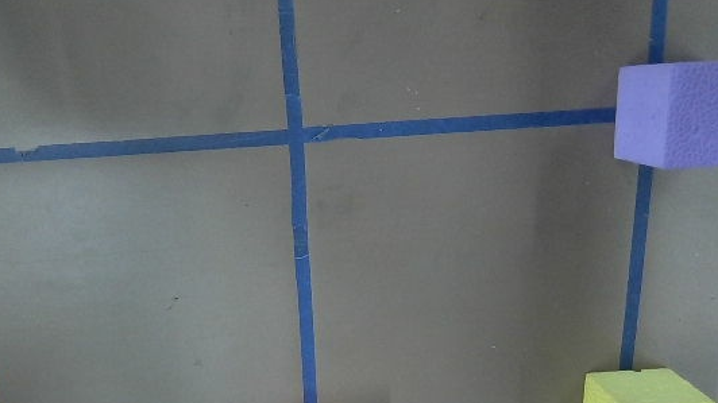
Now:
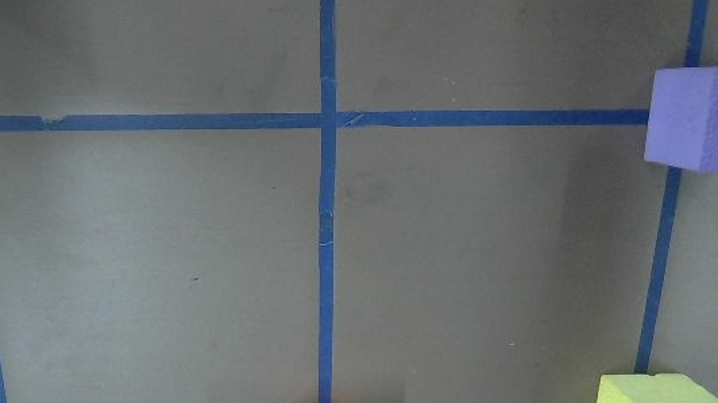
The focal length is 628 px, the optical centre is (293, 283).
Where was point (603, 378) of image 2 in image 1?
[588, 376]
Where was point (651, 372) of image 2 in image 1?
[636, 368]
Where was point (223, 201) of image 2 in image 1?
[197, 221]
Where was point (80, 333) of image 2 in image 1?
[66, 357]
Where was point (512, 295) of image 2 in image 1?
[490, 299]
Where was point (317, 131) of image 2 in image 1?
[285, 147]
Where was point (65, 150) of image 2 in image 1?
[40, 179]
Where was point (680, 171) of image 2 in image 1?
[651, 168]
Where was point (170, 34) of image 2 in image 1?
[135, 61]
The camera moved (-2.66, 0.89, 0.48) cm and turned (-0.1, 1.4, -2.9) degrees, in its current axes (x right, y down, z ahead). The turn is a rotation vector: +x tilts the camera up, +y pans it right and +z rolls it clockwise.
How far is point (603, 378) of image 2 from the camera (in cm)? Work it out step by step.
In image 1: (588, 376)
Lens distortion: small
Corrected for the turn = (588, 376) rotated by (0.1, -1.4, 2.9) degrees = (564, 388)
Shift in x = 564 - 603 = -39 px
Pixels from centre = 564 - 293 = 271 px
Depth = (focal length × move right - pixels from centre × move ahead) / shift = (628 × (-2.66) - 271 × 0.48) / (-39) = (-1670.48 - 130.08) / (-39) = -1800.56 / (-39) = 46.2 cm
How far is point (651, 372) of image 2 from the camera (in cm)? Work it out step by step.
In image 1: (636, 368)
Lens distortion: small
Corrected for the turn = (636, 368) rotated by (0.1, -1.4, 2.9) degrees = (612, 382)
Shift in x = 612 - 651 = -39 px
Pixels from centre = 612 - 293 = 319 px
Depth = (focal length × move right - pixels from centre × move ahead) / shift = (628 × (-2.66) - 319 × 0.48) / (-39) = (-1670.48 - 153.12) / (-39) = -1823.6 / (-39) = 46.8 cm
